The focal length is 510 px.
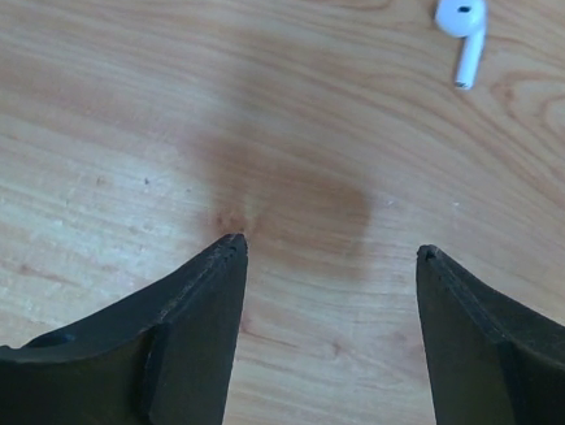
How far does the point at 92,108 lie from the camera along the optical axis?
0.172 meters

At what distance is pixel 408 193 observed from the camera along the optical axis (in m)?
0.182

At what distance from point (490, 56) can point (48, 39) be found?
0.150 metres

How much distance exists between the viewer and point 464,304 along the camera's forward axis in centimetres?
9.5

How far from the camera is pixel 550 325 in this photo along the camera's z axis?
85 millimetres

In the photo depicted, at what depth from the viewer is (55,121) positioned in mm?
172

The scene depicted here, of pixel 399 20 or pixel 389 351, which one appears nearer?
pixel 399 20

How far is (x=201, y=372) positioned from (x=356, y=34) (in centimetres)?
12.1

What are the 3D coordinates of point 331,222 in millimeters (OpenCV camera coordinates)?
(18, 4, 183)

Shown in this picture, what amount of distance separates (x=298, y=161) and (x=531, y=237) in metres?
0.095

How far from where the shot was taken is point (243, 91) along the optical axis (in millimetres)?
173

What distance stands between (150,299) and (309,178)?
3.58 inches

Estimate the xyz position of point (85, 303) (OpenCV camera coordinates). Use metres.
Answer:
(-0.068, 0.031, 0.184)

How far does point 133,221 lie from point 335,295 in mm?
77

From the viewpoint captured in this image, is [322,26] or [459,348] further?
[322,26]

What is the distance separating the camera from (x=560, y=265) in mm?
191

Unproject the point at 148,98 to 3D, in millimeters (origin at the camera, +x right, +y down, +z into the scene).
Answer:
(-44, -38, 172)

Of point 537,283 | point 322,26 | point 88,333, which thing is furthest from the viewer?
point 537,283

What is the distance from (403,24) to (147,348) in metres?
0.140

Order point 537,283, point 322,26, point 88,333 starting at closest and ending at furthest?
point 88,333 → point 322,26 → point 537,283

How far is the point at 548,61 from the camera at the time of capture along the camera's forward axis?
0.575 ft

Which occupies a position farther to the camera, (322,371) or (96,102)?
(322,371)

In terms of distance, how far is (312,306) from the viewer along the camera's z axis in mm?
189
